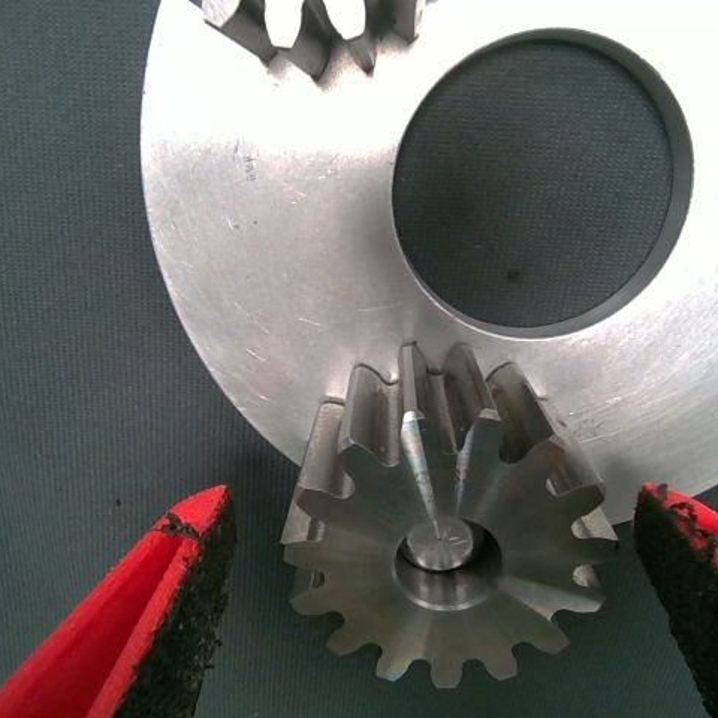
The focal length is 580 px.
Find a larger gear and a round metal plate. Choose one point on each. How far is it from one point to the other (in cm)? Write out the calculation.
Larger gear: at (440, 527), depth ~ 9.0 cm
Round metal plate: at (685, 377), depth ~ 10.6 cm
Offset in the image plane ~ 5.2 cm
Depth offset = 10.6 - 9.0 = 1.6 cm
Straight-line distance = sqrt(offset in the image plane**2 + depth offset**2) = sqrt(5.2**2 + 1.6**2) = 5.4 cm
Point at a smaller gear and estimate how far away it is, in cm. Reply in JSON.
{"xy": [299, 30], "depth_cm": 6.8}
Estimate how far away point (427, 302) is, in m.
0.102
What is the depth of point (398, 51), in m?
0.089
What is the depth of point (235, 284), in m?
0.101
